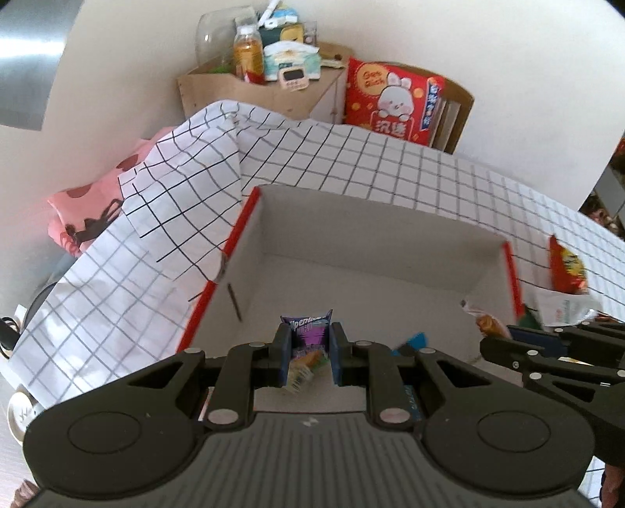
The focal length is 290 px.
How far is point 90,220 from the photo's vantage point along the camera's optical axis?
38.1 cm

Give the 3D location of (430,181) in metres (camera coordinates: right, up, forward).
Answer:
(0.216, 0.142, 0.481)

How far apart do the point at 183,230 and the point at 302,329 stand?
314 millimetres

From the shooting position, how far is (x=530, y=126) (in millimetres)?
855

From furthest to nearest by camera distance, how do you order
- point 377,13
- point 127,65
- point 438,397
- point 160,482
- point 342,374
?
point 377,13 > point 127,65 > point 342,374 > point 438,397 > point 160,482

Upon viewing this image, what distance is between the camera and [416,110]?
889 mm

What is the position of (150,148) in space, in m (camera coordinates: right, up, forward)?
(-0.333, 0.236, 0.517)

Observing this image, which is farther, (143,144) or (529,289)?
(143,144)

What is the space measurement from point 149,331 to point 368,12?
115.9 centimetres

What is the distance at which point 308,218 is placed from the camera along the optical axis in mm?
311

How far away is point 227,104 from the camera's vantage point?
0.521m

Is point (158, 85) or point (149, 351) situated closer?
point (149, 351)

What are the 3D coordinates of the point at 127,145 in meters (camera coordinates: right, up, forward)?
(-0.398, 0.252, 0.514)

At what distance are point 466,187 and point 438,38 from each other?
0.744 m

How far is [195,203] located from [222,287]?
0.232 meters

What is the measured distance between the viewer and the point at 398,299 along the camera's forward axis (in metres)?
0.336

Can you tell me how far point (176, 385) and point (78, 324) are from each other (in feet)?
1.018

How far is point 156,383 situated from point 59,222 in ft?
1.549

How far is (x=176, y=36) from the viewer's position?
0.495m

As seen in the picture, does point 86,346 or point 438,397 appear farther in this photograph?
point 86,346

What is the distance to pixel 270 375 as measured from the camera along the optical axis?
0.302ft

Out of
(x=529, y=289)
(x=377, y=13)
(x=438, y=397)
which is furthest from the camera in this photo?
(x=377, y=13)

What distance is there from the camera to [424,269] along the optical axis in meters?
0.329
